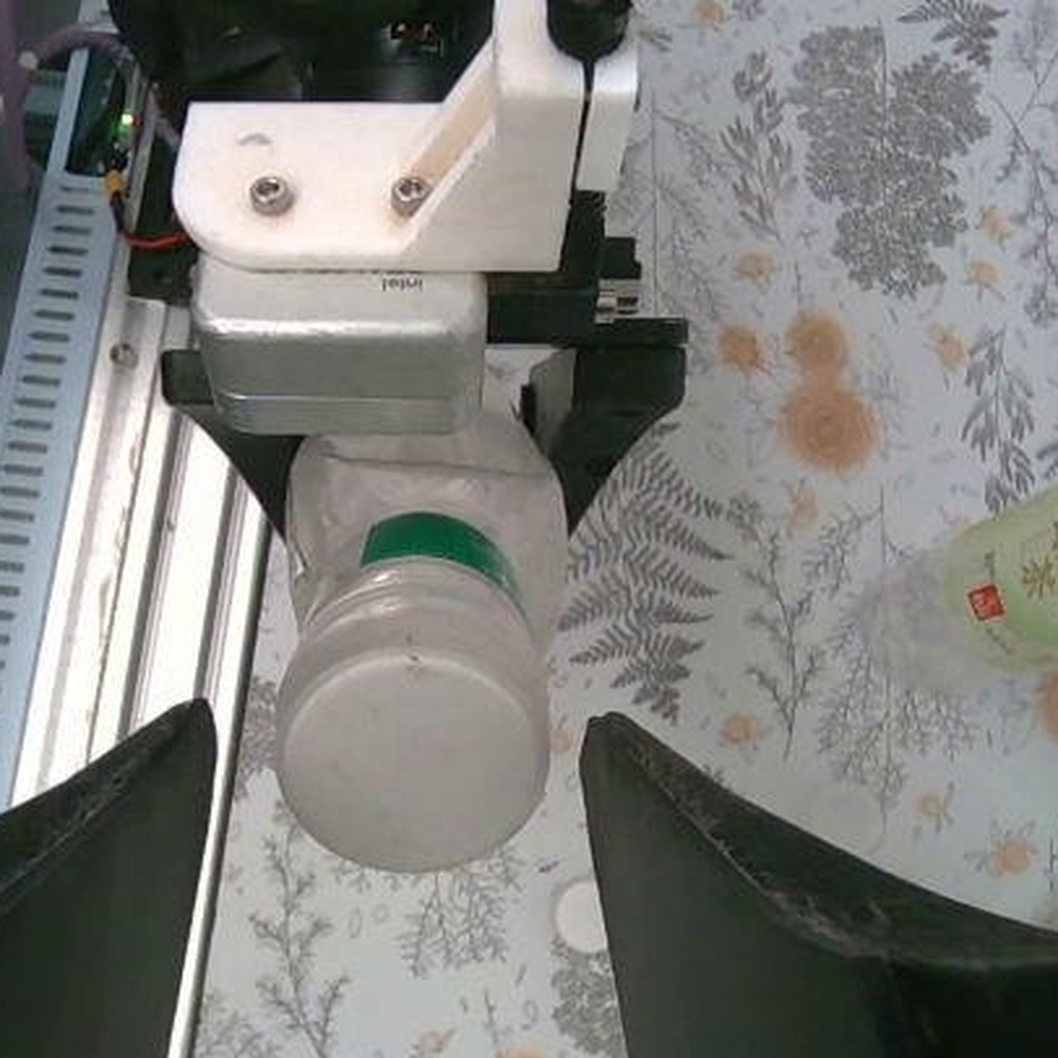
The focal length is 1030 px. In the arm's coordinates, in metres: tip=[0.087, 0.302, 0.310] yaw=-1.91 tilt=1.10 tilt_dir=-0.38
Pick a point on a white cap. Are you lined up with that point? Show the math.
White cap: pixel (415, 733)
Going straight down, the gripper lands at: (394, 732)
Offset right in the image ≈ 0.003 m
Offset up in the image ≈ -0.001 m
Image right, in the arm's axes = (cos(yaw), sin(yaw)) = (cos(-1.91), sin(-1.91)) = (-0.333, -0.943)
Image up, in the arm's axes = (-sin(yaw), cos(yaw)) = (0.943, -0.333)
Move = offset right × image right + offset up × image up = 0.003 × (-0.333, -0.943) + (-0.001) × (0.943, -0.333) = (-0.002, -0.002) m
New position = tip + move = (0.087, 0.302) + (-0.002, -0.002) = (0.085, 0.300) m
Length of the move = √((-0.002)² + (-0.002)²) = 0.003 m
Lined up (within 0.02 m)? 0.003 < 0.02, so yes
